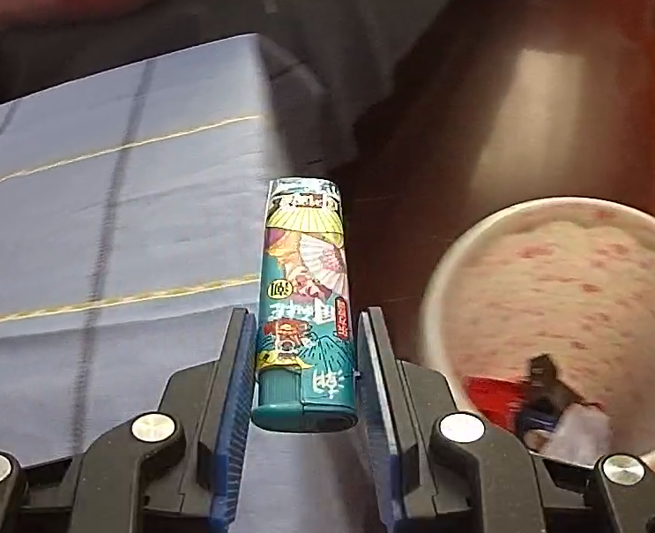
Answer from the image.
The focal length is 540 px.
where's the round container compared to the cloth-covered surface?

it's to the right of the cloth-covered surface, down on the floor.

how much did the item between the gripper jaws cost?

i can't tell its price from the photo.

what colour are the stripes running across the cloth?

yellow and dark grey

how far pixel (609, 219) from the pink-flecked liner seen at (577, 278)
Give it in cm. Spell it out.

eight centimetres

